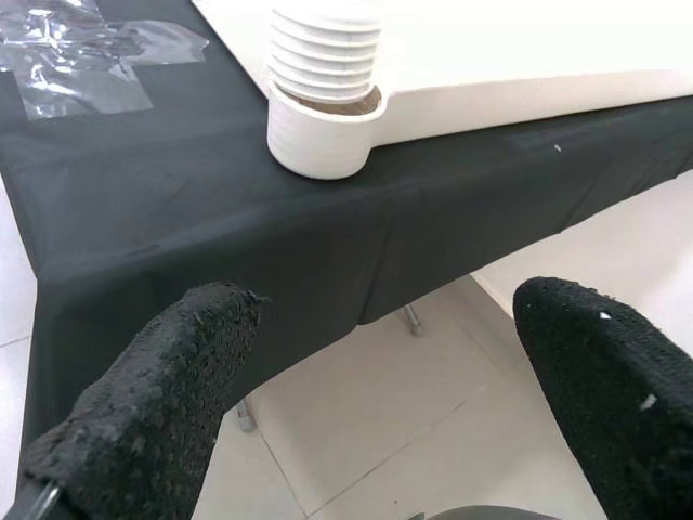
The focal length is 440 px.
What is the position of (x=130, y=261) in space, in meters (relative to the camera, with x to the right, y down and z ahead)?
(-0.081, 0.001, 0.160)

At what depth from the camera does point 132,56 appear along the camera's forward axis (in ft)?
0.82

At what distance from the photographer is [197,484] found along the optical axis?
2.83 inches

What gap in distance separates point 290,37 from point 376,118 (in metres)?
0.05

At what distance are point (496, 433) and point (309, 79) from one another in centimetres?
86.9

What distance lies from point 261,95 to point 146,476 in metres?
0.23

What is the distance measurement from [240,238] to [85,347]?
72mm

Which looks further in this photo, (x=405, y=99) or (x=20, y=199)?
(x=405, y=99)

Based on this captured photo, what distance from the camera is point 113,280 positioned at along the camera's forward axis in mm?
157

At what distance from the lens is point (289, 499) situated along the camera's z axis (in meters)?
0.75

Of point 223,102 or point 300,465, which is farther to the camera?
point 300,465

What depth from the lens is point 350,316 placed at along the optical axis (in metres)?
0.28

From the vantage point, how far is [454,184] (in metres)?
0.25

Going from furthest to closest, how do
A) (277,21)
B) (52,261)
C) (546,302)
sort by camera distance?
(277,21) → (52,261) → (546,302)

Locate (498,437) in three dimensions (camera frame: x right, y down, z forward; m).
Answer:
(0.289, 0.354, 0.884)

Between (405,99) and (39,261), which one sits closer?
(39,261)

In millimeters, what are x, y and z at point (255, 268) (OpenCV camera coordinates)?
(-44, 4, 199)

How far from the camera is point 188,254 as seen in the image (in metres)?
0.17

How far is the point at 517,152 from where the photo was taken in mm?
289

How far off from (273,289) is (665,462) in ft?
0.58

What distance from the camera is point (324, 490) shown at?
2.513 feet

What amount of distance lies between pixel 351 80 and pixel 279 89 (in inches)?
1.32

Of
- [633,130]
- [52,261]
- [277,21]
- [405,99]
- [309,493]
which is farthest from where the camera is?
[309,493]
